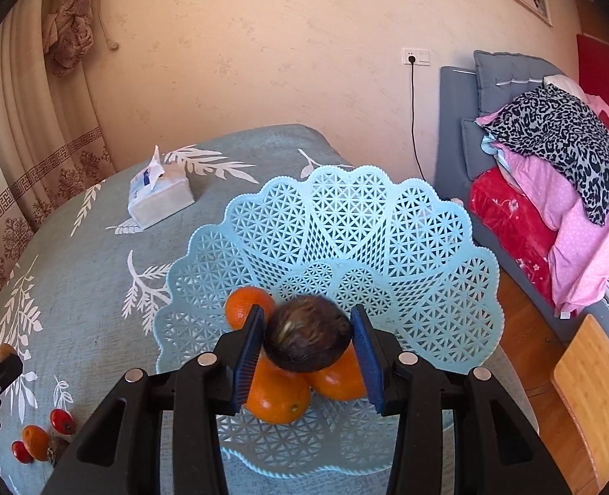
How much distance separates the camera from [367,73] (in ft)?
3.141

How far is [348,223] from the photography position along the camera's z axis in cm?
21.3

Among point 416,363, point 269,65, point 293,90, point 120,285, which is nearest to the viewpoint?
point 416,363

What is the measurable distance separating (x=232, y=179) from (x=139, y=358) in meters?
0.283

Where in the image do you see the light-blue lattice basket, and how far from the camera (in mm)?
(349, 176), 204 mm

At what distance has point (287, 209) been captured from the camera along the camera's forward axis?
22.2 cm

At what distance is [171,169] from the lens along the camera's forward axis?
1.087 ft

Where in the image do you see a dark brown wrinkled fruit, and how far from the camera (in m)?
(308,337), 0.100 m

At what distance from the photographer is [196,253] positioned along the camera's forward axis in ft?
0.622

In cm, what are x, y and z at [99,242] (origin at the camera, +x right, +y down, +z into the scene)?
(-32.4, -0.8, 30.3)

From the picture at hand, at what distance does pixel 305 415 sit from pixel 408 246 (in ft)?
0.457

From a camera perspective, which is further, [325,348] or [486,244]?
[486,244]

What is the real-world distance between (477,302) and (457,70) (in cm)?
143.6

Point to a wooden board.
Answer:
(592,390)

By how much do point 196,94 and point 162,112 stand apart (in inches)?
6.57

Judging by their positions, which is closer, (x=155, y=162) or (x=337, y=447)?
(x=337, y=447)

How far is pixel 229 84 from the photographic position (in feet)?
2.850

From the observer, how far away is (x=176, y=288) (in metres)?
0.167

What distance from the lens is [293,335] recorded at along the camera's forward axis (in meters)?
0.100

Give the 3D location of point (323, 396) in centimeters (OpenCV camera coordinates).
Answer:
(1.1, 8.6, 12.9)
